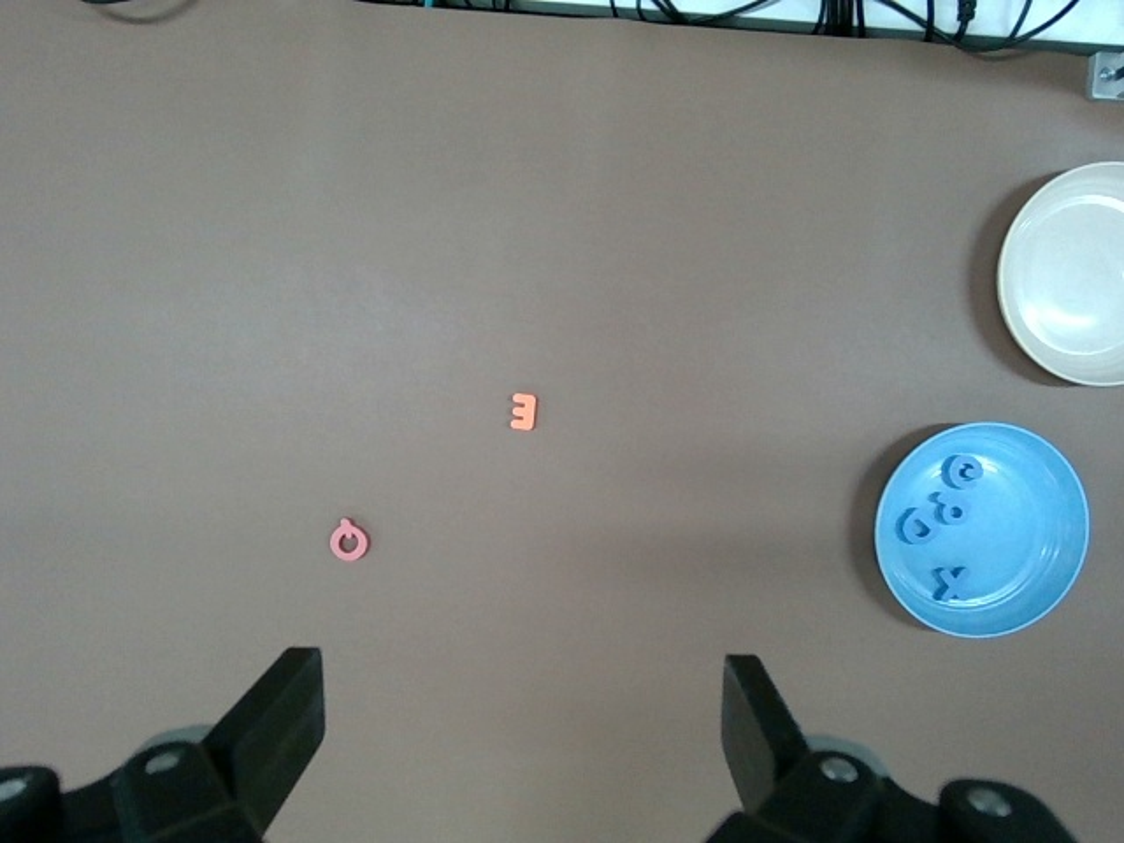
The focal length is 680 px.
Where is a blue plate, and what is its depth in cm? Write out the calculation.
Location: (1040, 527)
Opposite edges: (904, 607), (1059, 452)
Span in the image = sqrt((1059 - 904)^2 + (607 - 452)^2) = 219 px
Real span: about 20.0 cm
Distance = focal length * real span / span in the image = 680 * 20.0 / 219 = 62.1 cm
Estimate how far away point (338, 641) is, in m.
0.630
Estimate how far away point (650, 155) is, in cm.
61.5
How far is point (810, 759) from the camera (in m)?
0.109
